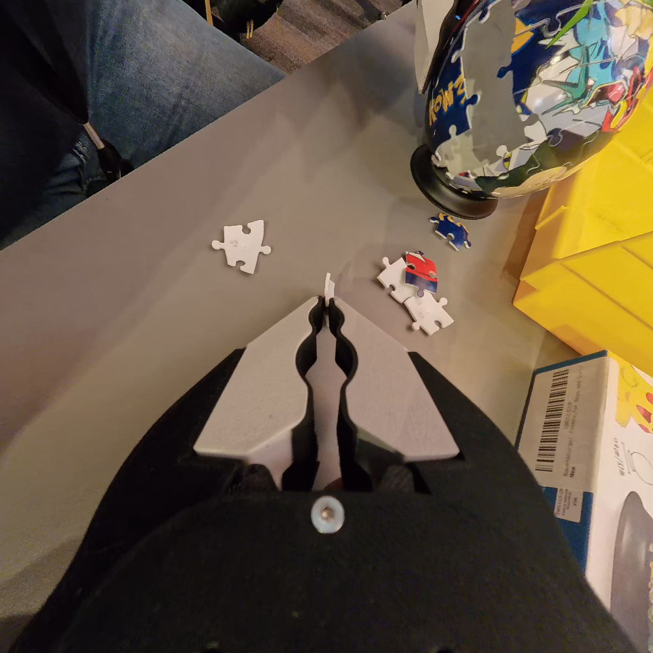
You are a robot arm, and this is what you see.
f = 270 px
depth reading for the black stand @ column 452, row 198: 23.5 centimetres
more remote of point column 632, row 308 and point column 4, row 325: point column 632, row 308
point column 249, row 171-point column 52, row 391 closer to camera: point column 52, row 391
point column 6, row 222 compared to point column 197, row 329, nearer: point column 197, row 329
3D distance between point column 6, row 222 and the black stand @ column 452, row 198: 34.3 centimetres
point column 17, row 316 distance from lens: 13.0 centimetres
